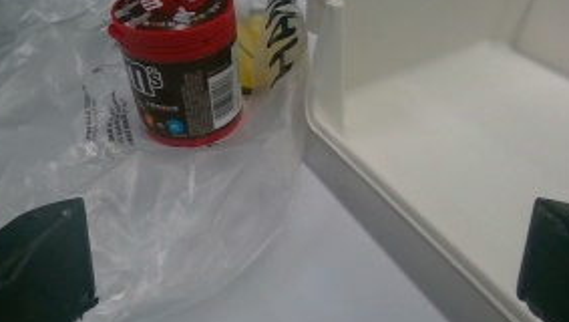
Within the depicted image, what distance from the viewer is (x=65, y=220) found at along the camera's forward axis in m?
0.073

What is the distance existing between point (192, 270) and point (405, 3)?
0.206 m

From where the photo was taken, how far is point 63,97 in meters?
0.254

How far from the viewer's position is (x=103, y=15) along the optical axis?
1.052ft

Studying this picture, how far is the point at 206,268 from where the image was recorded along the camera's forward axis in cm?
17.3

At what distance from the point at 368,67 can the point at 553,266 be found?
0.226m

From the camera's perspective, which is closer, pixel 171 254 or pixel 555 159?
pixel 171 254

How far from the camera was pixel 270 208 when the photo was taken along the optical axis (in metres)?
0.187

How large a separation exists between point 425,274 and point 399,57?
0.158m

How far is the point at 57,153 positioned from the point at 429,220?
0.560 ft

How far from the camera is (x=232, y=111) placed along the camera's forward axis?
0.259m

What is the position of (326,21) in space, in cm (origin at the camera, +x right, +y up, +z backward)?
(2.0, 6.8, -21.8)

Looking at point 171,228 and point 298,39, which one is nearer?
point 171,228

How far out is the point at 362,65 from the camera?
286 millimetres

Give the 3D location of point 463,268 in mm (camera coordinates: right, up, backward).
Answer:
(71, -43, -174)

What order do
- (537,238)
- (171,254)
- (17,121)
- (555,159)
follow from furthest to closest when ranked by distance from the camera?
(555,159) > (17,121) > (171,254) > (537,238)

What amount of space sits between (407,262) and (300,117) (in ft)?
0.306

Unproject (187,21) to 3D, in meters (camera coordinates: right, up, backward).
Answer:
(-0.047, 0.068, -0.214)

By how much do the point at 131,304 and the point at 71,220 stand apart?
100mm

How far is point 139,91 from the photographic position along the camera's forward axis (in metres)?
0.237

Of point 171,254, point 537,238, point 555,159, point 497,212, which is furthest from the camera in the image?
point 555,159

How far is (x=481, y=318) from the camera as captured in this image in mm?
184
